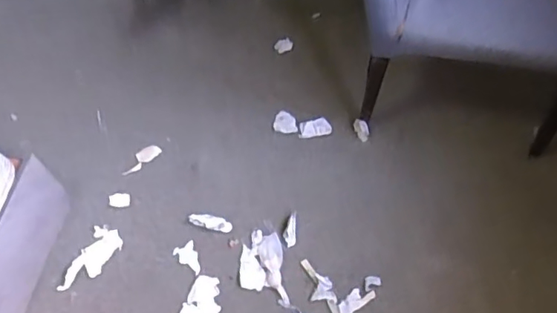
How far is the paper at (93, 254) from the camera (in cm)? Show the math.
Edge pixels: (105, 225), (63, 291)
True span ~ 20.6 cm
Span in pixels = sqrt((105 - 63)**2 + (291 - 225)**2) = 78 px
Focal length ~ 540 px
Depth = focal length * true span / span in pixels = 540 * 20.6 / 78 = 142.6 cm
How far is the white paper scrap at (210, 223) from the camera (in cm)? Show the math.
Edge pixels: (187, 217), (232, 227)
True span ~ 12.3 cm
Span in pixels = sqrt((232 - 187)**2 + (227 - 217)**2) = 46 px
Depth = focal length * true span / span in pixels = 540 * 12.3 / 46 = 144.4 cm
